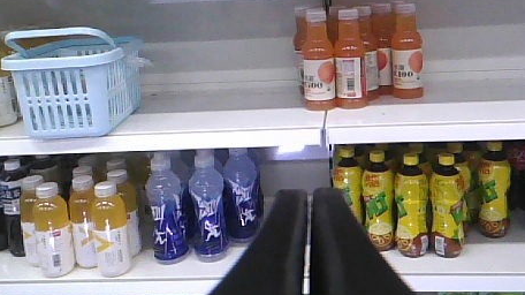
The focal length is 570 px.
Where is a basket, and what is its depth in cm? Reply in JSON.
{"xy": [76, 85], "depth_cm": 101.0}
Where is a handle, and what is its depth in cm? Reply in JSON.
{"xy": [66, 31], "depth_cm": 99.0}
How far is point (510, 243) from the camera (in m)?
1.17
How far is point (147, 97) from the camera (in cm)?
133.2
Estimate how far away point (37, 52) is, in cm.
111.9
